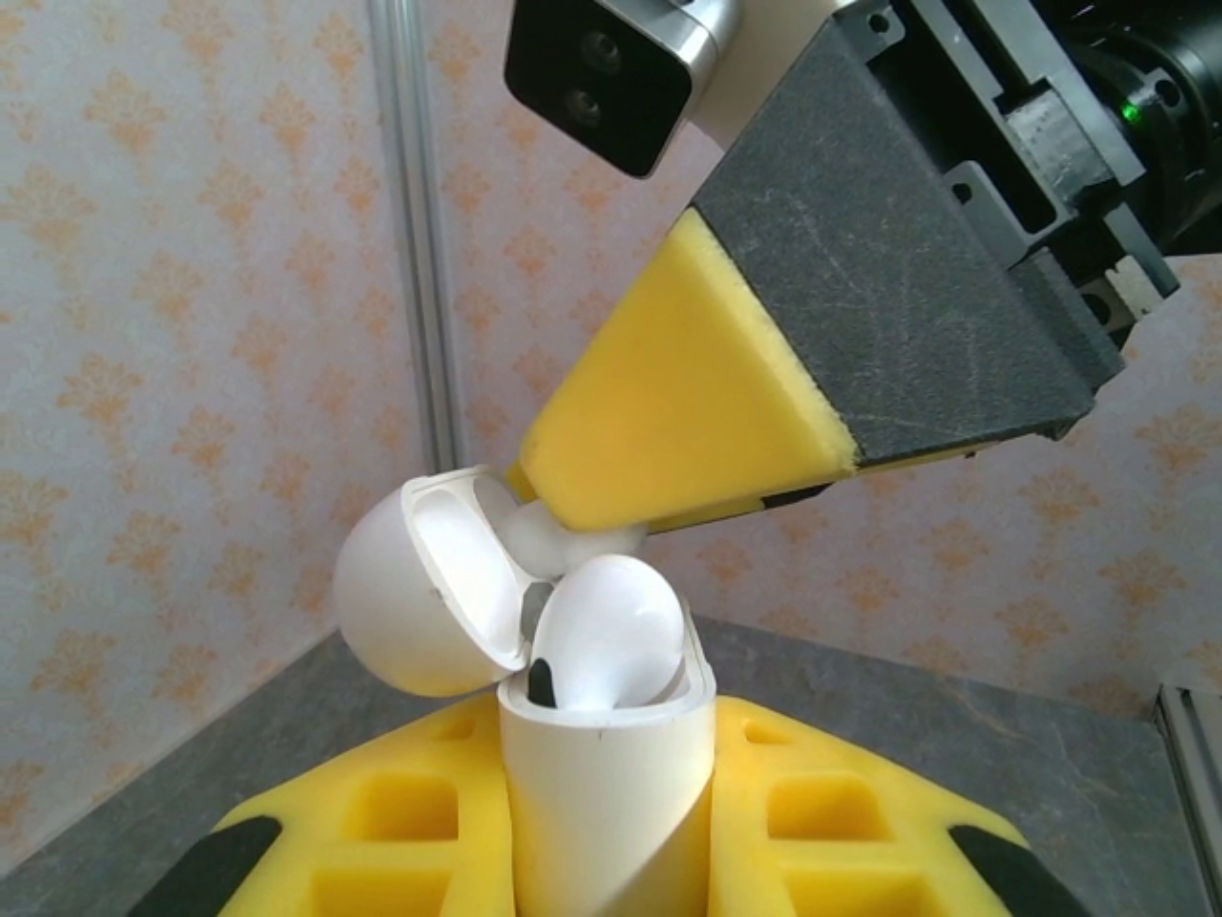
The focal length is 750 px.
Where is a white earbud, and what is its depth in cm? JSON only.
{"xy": [615, 616], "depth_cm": 6.9}
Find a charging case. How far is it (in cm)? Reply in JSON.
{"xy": [600, 774], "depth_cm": 6.2}
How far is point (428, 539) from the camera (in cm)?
7.0
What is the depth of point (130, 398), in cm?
55.5
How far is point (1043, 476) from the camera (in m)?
0.613
